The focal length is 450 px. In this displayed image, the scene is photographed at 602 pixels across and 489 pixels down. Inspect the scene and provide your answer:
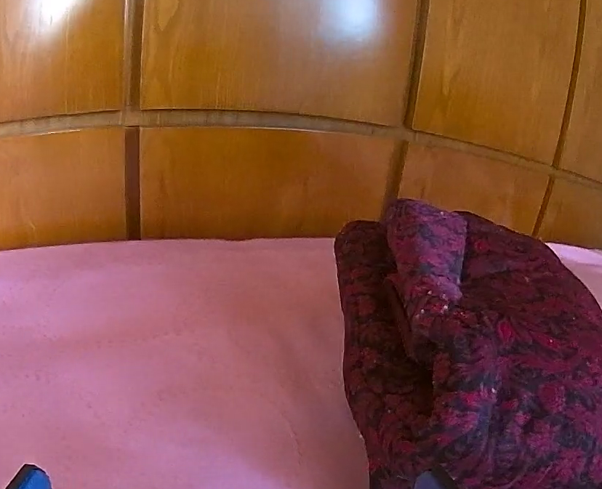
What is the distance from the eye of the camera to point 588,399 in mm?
177

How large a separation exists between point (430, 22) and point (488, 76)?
0.139 m

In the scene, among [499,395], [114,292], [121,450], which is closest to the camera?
[499,395]

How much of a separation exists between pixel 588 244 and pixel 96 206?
3.405 ft

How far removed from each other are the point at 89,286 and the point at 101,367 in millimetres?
123

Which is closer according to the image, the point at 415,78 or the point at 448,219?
the point at 448,219

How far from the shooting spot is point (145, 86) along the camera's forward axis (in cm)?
50.7

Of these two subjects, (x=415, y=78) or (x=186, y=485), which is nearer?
(x=186, y=485)

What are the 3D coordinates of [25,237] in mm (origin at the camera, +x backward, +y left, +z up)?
(-516, 359, 25)

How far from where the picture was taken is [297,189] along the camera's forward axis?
63.9cm

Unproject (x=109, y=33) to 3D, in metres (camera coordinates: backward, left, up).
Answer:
(-0.465, 0.213, 0.267)

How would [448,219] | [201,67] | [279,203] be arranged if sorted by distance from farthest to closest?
[279,203] > [201,67] > [448,219]

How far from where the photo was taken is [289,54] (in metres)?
0.554

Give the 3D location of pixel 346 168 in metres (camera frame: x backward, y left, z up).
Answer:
(-0.652, -0.067, 0.112)

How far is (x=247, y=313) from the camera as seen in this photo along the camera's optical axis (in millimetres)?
367

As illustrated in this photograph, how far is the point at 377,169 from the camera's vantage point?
670 millimetres

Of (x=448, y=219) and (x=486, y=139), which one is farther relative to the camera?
(x=486, y=139)

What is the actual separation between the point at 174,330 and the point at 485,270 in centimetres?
22.8

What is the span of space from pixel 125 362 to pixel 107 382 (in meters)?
0.024

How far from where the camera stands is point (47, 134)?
483 mm

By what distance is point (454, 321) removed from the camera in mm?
183

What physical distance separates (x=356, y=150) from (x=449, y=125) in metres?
0.169

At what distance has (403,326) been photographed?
0.756 feet
